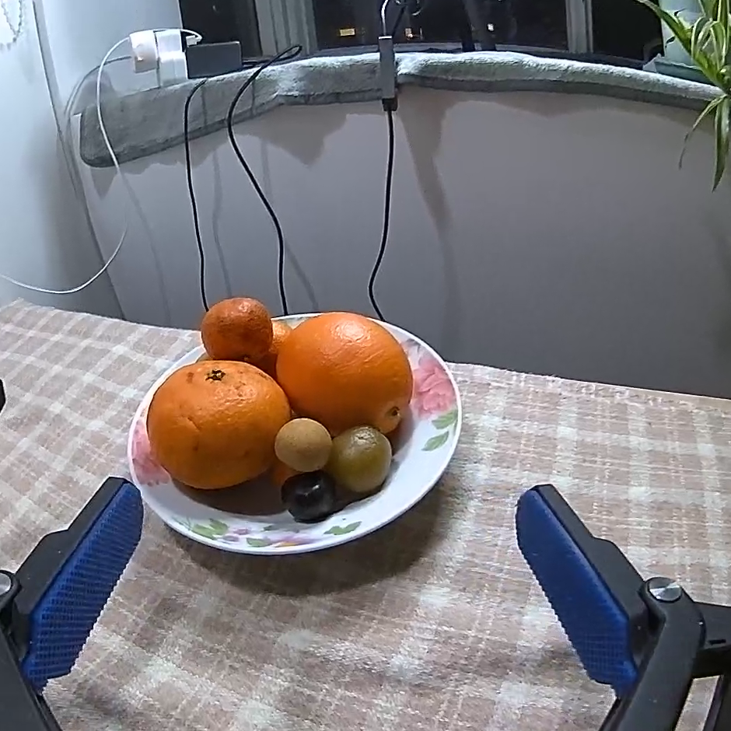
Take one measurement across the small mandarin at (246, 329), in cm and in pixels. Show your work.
Real size ≈ 3.9 cm
Edges: (201, 329), (273, 329)
Size in pixels = 273 − 201 = 72 px
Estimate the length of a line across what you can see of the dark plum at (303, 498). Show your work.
Real size ≈ 2.5 cm
Edges: (283, 503), (337, 492)
Size in pixels = √((337 − 283)² + (503 − 492)²) = 55 px
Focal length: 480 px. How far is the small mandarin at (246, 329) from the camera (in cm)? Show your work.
Depth = focal length × real size / size in pixels = 480 × 3.9 / 72 = 26.0 cm
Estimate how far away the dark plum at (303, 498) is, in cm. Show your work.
Depth = focal length × real size / size in pixels = 480 × 2.5 / 55 = 21.8 cm
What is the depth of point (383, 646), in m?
0.168
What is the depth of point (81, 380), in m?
0.345
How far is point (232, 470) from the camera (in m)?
0.208
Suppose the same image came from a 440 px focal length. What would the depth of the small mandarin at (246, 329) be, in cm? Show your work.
Depth = focal length × real size / size in pixels = 440 × 3.9 / 72 = 23.8 cm
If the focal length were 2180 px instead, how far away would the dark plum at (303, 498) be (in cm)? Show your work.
Depth = focal length × real size / size in pixels = 2180 × 2.5 / 55 = 99.1 cm
